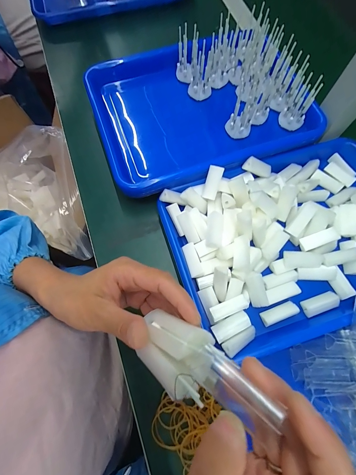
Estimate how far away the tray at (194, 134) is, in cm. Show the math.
Opposite edges: (110, 171), (318, 105)
Physical span: about 35.2 cm
Span in the image = sqrt((318 - 110)^2 + (171 - 105)^2) = 218 px
Focal length: about 240 px
Depth = focal length * physical span / span in the image = 240 * 35.2 / 218 = 38.8 cm
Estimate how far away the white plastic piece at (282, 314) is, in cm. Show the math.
Opposite edges: (262, 321), (297, 305)
Physical span: about 4.9 cm
Span in the image = sqrt((297 - 262)^2 + (321 - 305)^2) = 38 px
Depth = focal length * physical span / span in the image = 240 * 4.9 / 38 = 30.9 cm
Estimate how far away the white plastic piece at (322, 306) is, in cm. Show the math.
Opposite edges: (303, 311), (339, 297)
Physical span: about 5.0 cm
Span in the image = sqrt((339 - 303)^2 + (311 - 297)^2) = 39 px
Depth = focal length * physical span / span in the image = 240 * 5.0 / 39 = 30.8 cm
